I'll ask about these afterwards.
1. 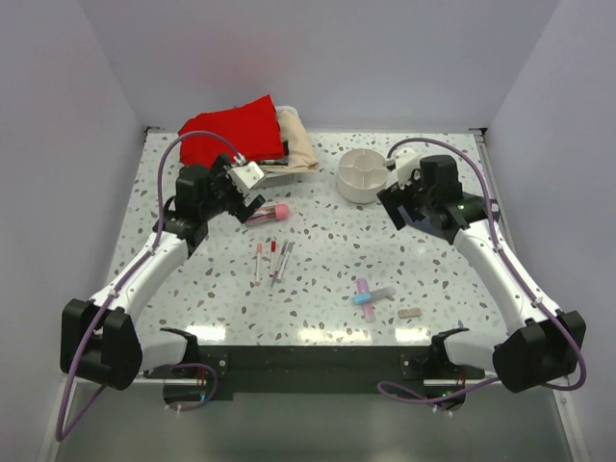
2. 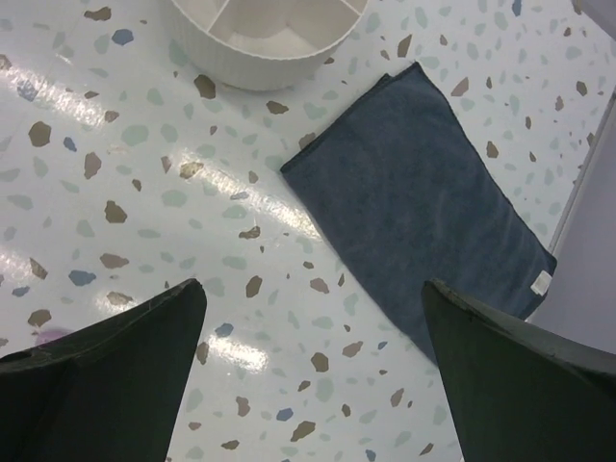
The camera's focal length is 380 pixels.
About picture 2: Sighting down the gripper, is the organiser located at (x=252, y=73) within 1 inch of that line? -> no
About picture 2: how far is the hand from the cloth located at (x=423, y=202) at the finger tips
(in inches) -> 9.9 inches, roughly.
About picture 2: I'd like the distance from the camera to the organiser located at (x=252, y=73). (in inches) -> It's about 10.5 inches away.
